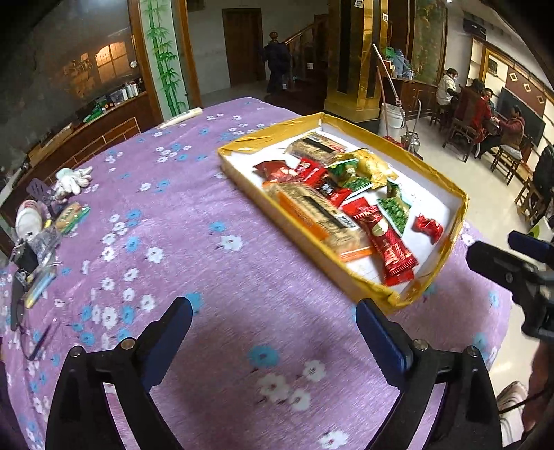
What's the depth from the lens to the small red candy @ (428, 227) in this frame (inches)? That's 8.3 inches.
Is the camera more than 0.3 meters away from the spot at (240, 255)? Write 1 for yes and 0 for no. 0
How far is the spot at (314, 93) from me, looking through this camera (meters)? The spot at (314, 93) sits about 2.325 meters away.
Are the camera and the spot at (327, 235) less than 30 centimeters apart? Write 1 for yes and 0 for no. 1
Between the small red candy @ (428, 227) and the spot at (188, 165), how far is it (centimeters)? It's about 39.4 centimeters.
